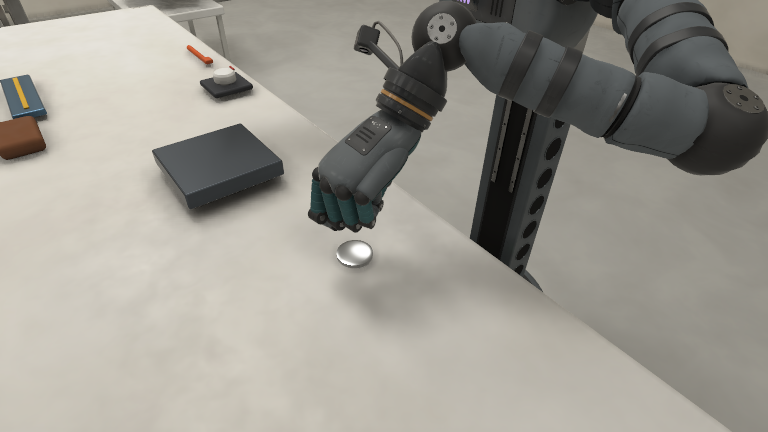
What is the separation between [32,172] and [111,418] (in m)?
0.470

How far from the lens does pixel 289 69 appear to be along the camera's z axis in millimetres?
2990

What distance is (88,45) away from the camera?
1085 mm

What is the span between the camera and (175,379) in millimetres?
420

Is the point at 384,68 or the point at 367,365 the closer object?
the point at 367,365

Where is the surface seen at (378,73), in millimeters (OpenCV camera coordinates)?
(-36, -936, 2966)

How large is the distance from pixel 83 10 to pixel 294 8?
66.45 inches

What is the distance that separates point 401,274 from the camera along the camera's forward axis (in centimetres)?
52.8

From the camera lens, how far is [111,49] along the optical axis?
42.03 inches

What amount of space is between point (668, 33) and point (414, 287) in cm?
36.2

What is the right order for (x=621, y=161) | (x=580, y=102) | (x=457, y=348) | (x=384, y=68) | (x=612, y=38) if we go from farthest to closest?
(x=612, y=38), (x=384, y=68), (x=621, y=161), (x=457, y=348), (x=580, y=102)

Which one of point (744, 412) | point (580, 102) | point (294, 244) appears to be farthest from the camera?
point (744, 412)

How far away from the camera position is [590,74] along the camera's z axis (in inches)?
15.12

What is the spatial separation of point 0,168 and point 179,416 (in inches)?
21.64

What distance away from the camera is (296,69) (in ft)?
9.817

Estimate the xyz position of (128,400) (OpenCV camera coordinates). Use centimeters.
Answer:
(-22.8, 16.5, 40.4)

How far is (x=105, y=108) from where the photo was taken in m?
0.836

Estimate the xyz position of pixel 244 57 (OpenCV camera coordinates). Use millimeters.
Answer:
(-970, -1102, 3140)

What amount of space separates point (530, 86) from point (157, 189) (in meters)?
0.523

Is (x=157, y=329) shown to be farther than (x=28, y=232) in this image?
No

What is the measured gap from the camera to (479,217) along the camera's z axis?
113.9 cm

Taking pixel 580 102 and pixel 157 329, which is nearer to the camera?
pixel 580 102

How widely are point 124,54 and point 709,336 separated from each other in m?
1.818
